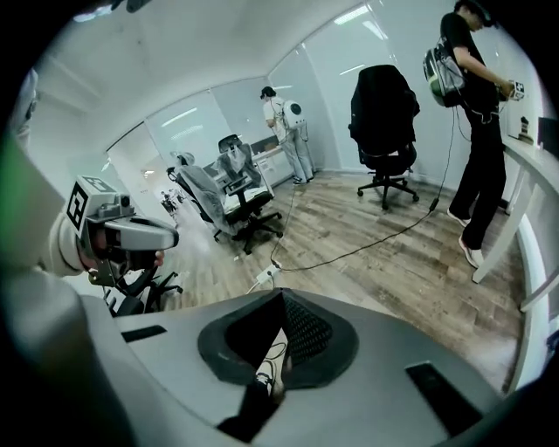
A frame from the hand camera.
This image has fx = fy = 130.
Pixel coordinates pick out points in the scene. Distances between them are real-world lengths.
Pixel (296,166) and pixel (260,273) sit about 71.8 in from each other.
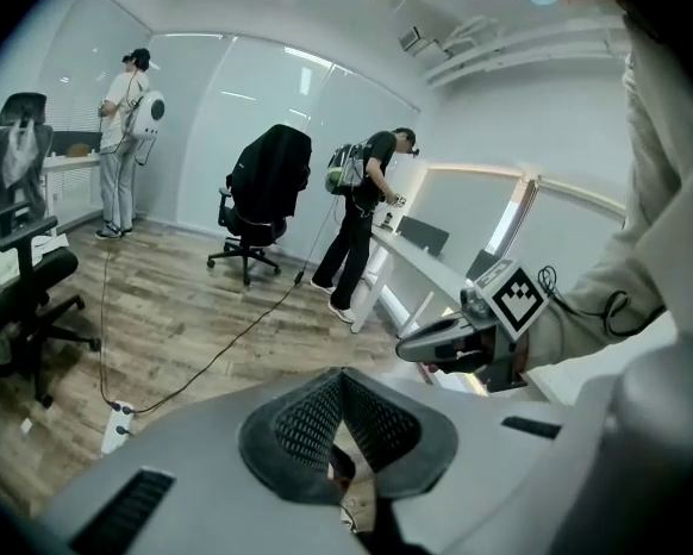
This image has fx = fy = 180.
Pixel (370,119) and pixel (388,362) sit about 97.1 in from each other.
